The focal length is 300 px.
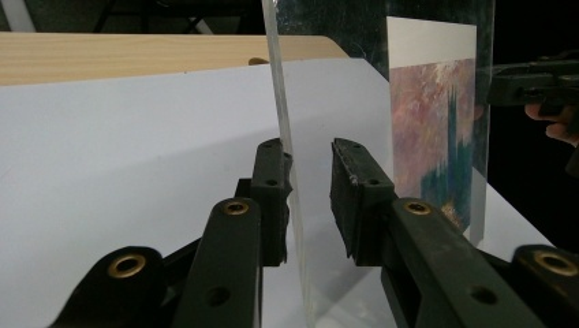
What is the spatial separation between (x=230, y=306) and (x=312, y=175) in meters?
0.063

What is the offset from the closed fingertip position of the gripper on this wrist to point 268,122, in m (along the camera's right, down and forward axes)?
(-0.031, -0.047, 0.261)

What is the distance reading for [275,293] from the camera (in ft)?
0.805

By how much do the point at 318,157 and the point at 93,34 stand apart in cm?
39.2

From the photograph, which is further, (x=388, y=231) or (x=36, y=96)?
(x=36, y=96)

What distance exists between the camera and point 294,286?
256 millimetres

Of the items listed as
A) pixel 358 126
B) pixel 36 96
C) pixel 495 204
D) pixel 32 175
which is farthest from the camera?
pixel 495 204

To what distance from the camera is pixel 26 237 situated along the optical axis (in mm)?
197

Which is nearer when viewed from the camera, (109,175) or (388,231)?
(388,231)

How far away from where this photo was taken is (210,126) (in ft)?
1.069

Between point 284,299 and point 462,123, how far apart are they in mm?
199

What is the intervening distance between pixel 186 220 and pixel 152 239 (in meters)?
0.030

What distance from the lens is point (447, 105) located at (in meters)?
0.206

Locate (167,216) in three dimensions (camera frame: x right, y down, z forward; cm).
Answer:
(-10.2, 4.3, 24.6)

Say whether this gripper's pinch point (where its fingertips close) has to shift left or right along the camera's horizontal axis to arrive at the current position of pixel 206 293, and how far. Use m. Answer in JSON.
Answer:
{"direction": "left", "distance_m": 0.018}

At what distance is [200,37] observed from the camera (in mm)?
451

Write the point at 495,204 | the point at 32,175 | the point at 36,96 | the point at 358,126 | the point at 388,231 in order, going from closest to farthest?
the point at 388,231 → the point at 358,126 → the point at 32,175 → the point at 36,96 → the point at 495,204

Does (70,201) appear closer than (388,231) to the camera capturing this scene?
No

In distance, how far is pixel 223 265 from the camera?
5.4 centimetres

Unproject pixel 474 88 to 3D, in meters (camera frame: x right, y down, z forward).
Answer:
(0.147, -0.060, 0.234)

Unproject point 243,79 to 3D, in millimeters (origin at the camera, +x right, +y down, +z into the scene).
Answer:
(-62, -114, 399)

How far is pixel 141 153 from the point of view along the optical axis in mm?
271

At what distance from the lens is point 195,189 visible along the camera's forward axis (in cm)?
27.2

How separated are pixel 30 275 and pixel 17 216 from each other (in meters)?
0.044

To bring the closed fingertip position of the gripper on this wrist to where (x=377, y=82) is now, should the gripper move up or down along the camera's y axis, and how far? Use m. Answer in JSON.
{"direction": "up", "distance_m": 0.033}

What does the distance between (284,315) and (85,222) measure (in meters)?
0.168

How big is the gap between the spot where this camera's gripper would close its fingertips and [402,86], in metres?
0.085
